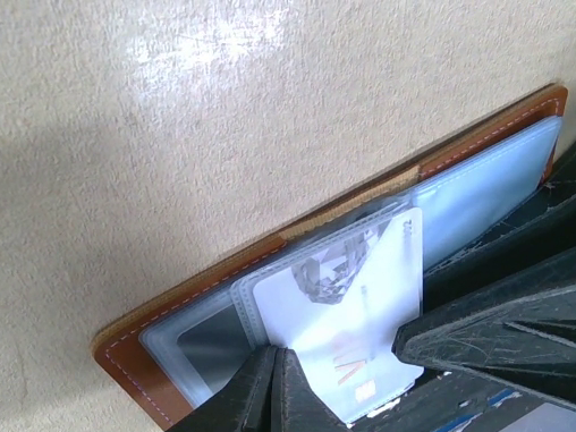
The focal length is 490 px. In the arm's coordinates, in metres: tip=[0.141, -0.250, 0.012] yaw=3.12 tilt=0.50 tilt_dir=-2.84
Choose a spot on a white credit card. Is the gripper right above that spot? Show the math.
White credit card: pixel (345, 312)
Spot straight below the gripper: (261, 337)
Gap right in the image ≈ 0.025 m
Gap up in the image ≈ 0.007 m
Image right, in the arm's axes = (cos(yaw), sin(yaw)) = (cos(3.12), sin(3.12)) = (-1.000, 0.022)
Image up, in the arm's axes = (-sin(yaw), cos(yaw)) = (-0.022, -1.000)
Move = gap right × image right + gap up × image up = 0.025 × (-1.000, 0.022) + 0.007 × (-0.022, -1.000) = (-0.025, -0.006) m
Goal = tip + move = (0.141, -0.250) + (-0.025, -0.006) = (0.116, -0.256) m
Length of the move = √((-0.025)² + (-0.006)²) = 0.026 m
Lined up (within 0.02 m)? 0.026 ≥ 0.02, so no
